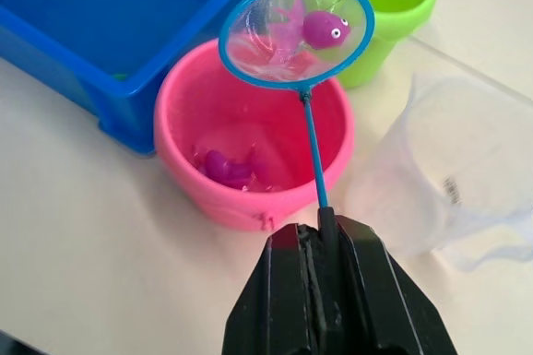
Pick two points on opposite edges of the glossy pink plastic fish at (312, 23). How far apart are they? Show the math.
Real span ≈ 3.4 cm
Edges: (271, 35), (339, 16)
Span in pixels = √((339 − 271)² + (35 − 16)²) = 71 px
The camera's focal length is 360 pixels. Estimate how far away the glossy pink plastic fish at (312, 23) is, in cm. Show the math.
Depth = focal length × real span ÷ span in pixels = 360 × 3.4 ÷ 71 = 17.2 cm
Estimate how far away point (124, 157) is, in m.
0.265
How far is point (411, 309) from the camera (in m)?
0.062
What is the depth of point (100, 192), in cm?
25.3
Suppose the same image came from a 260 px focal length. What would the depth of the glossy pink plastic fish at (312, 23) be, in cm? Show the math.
Depth = focal length × real span ÷ span in pixels = 260 × 3.4 ÷ 71 = 12.5 cm
